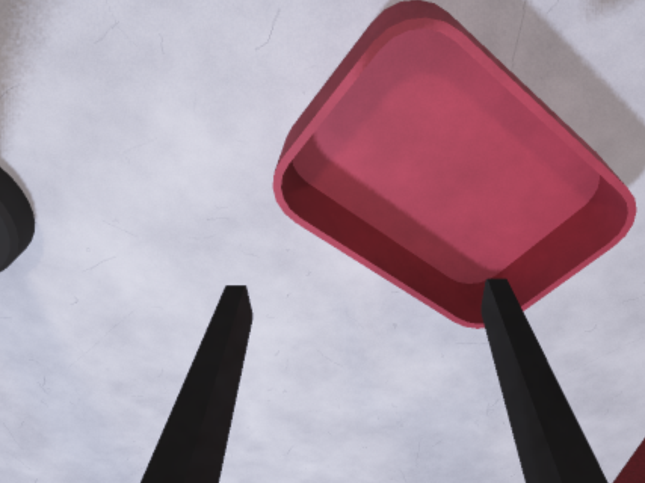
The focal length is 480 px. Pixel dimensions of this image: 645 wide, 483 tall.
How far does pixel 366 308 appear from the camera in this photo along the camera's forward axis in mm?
333

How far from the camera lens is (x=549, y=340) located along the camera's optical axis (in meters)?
0.34

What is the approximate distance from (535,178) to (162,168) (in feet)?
0.69

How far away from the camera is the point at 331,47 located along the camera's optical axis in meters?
0.23

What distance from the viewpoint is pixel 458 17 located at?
0.712 feet

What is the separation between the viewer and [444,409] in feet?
1.30

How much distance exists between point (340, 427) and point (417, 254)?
0.660 ft

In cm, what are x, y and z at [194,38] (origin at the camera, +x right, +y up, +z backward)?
(-6.1, 9.8, -23.5)

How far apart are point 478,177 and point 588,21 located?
0.09 m

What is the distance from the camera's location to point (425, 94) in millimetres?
237

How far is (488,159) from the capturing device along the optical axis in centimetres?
25.5

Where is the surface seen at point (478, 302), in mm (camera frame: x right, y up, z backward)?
(98, -38, -293)

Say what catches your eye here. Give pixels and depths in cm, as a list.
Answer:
- tray (446, 169): 26.1 cm

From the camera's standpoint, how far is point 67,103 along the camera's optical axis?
0.26 metres
